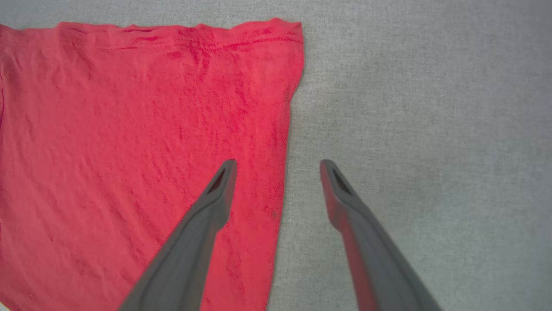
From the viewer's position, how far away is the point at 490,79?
17.2 centimetres

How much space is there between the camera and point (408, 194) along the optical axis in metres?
0.174

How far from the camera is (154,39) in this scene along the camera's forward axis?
0.201 meters

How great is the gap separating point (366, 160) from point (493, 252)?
0.452 feet

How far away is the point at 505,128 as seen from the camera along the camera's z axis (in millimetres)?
169

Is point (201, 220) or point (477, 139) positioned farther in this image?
point (477, 139)

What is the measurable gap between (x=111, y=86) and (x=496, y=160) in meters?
0.358

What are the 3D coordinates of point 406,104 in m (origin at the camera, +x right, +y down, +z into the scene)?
(0.112, -0.042, 0.176)

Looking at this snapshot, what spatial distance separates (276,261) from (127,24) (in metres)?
0.273

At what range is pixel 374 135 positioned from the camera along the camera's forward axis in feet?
0.581

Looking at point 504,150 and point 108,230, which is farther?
point 108,230

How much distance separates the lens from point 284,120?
18.3cm

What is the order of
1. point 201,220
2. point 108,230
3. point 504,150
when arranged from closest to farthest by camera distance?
point 201,220 < point 504,150 < point 108,230

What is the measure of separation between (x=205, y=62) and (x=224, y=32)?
1.33 inches

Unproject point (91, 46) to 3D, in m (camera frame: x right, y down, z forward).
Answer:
(-0.189, -0.110, 0.208)

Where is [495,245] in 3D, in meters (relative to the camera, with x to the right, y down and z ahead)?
(0.192, 0.080, 0.170)

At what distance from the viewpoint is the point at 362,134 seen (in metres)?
0.178

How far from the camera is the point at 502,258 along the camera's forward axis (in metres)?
0.170

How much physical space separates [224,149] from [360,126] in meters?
0.120

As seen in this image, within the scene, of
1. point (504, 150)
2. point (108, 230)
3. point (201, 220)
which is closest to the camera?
point (201, 220)

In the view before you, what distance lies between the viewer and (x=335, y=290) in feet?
0.593

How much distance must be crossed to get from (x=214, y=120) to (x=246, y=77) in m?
0.048

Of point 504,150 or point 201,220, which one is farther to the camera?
point 504,150
